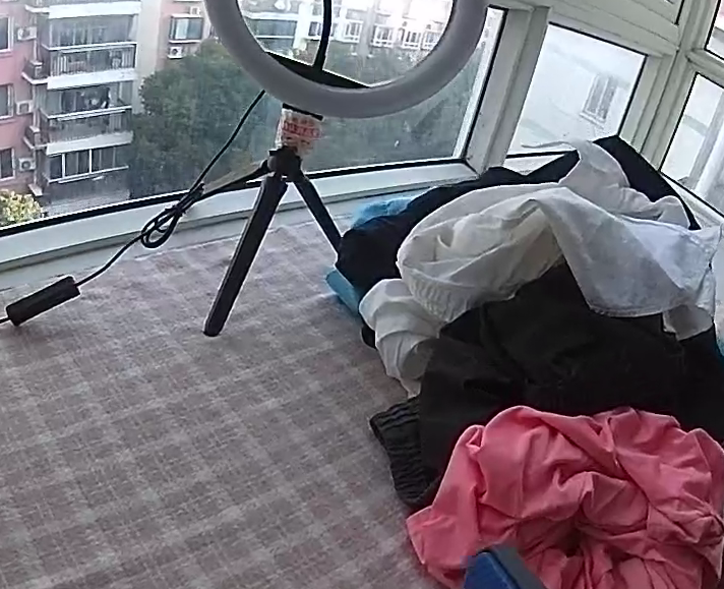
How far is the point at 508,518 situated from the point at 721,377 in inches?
11.01

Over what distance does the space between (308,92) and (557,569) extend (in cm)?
40.5

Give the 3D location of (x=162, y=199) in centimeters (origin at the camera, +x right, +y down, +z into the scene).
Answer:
(-22.2, -11.0, 67.9)

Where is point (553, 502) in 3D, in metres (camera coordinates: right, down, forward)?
(0.122, 0.121, 0.358)

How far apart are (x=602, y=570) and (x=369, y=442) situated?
20.6 centimetres

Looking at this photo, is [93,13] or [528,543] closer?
[528,543]

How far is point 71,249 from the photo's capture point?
1.895 feet

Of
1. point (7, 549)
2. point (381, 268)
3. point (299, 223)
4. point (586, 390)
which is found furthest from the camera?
point (299, 223)

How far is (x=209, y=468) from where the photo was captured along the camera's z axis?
16.43 inches

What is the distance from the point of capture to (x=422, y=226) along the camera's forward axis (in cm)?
52.8

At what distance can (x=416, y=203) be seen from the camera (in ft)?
1.93

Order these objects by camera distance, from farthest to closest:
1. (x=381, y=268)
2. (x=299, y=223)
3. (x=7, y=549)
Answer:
(x=299, y=223) → (x=381, y=268) → (x=7, y=549)

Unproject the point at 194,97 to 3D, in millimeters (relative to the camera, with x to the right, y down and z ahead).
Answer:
(-171, -217, 639)

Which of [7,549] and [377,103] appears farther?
[377,103]

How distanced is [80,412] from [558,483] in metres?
0.34

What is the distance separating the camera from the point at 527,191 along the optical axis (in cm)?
49.1

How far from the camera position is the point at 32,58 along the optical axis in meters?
0.48

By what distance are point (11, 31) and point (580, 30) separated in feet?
2.92

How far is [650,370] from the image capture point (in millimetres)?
440

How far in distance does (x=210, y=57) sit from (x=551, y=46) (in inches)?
27.06

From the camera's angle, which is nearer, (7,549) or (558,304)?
(7,549)

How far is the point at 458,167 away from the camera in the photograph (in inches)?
39.81

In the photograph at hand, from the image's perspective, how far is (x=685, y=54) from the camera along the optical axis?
1.30m
